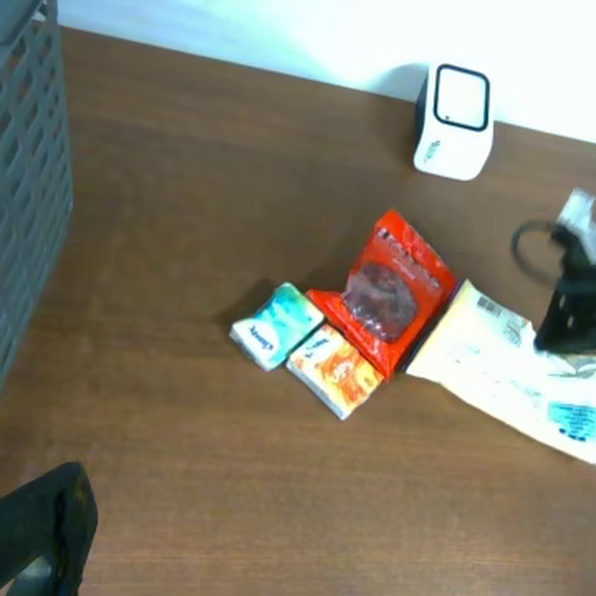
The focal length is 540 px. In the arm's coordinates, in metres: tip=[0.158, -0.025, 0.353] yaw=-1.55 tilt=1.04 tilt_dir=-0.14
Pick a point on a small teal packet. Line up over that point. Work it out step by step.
Small teal packet: at (288, 317)
Going straight down, the gripper lands: below the image
Error right in the image ≈ 0.022 m
Error up in the image ≈ 0.227 m
Image right, in the arm's axes = (cos(yaw), sin(yaw)) = (cos(-1.55), sin(-1.55)) = (0.021, -1.000)
Image up, in the arm's axes = (-sin(yaw), cos(yaw)) = (1.000, 0.021)
Move = error right * image right + error up * image up = 0.022 * (0.021, -1.000) + 0.227 * (1.000, 0.021) = (0.227, -0.017) m
Goal = tip + move = (0.158, -0.025) + (0.227, -0.017) = (0.385, -0.042) m
Length of the move = sqrt(0.227^2 + (-0.017)^2) = 0.228 m
Lined up before moving (within 0.02 m)? 0.228 >= 0.02, so no
